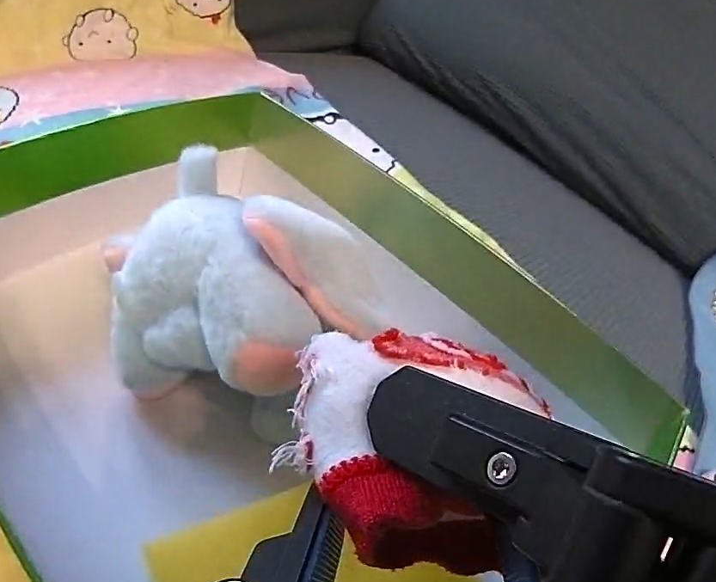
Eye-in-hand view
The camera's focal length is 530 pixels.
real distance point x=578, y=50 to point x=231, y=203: 530 mm
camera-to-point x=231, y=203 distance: 165 mm
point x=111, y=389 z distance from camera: 196 mm
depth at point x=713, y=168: 460 mm
